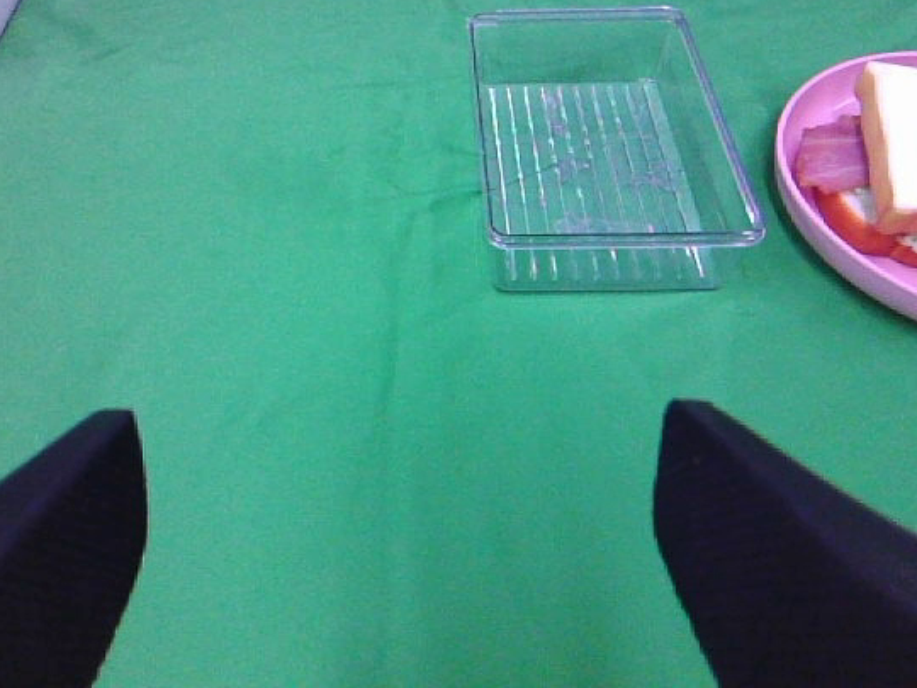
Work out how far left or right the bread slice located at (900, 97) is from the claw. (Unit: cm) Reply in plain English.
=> Measured left/right from the fingertips, the bread slice located at (900, 97) sits 27.8 cm right.
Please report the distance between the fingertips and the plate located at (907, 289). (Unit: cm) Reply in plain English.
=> From the fingertips, the distance to the plate comes to 37.5 cm.
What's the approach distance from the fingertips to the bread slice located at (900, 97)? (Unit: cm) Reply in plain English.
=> Depth-wise, along the approach, the bread slice located at (900, 97) lies in front of the fingers by 35.1 cm.
